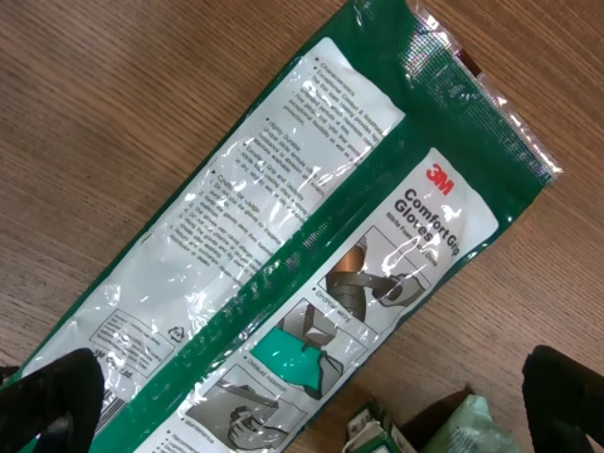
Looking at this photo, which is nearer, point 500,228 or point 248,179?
point 248,179

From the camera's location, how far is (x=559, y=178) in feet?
0.723

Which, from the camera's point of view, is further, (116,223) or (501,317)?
(501,317)

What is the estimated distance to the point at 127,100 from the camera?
0.187 m

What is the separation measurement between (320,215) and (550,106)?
138 mm

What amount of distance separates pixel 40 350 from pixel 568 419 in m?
0.211

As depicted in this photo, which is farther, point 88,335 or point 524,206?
point 524,206

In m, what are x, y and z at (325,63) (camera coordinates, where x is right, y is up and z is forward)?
(0.011, 0.074, 0.185)

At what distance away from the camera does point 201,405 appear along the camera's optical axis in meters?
0.206

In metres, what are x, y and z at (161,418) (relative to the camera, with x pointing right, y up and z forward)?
(-0.070, -0.096, 0.206)

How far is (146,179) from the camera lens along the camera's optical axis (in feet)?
0.642

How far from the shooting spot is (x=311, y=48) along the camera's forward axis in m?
0.186

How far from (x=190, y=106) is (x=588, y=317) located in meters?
0.258

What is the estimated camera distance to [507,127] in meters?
0.206

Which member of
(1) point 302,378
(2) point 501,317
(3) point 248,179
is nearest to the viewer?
(3) point 248,179

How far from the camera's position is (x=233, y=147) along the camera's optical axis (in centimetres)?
18.5

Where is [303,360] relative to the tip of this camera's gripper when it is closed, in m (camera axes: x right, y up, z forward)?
(-0.001, -0.033, 0.109)

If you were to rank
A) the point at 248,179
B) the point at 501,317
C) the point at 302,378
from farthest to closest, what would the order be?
the point at 501,317 > the point at 302,378 > the point at 248,179

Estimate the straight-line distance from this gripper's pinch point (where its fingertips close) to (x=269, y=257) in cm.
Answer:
10.1

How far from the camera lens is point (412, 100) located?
19.4 cm

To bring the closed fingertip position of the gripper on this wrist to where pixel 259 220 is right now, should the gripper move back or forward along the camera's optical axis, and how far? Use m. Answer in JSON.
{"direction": "forward", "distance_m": 0.095}

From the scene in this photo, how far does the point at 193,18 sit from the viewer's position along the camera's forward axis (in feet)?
0.602

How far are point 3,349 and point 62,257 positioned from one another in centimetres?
5.7

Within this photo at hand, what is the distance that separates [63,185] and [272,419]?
15.3 centimetres

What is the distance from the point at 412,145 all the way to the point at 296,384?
0.132m

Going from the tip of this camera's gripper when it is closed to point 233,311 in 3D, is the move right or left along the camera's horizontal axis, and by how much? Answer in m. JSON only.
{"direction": "left", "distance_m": 0.035}

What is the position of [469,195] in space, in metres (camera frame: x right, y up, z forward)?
(0.084, 0.015, 0.200)
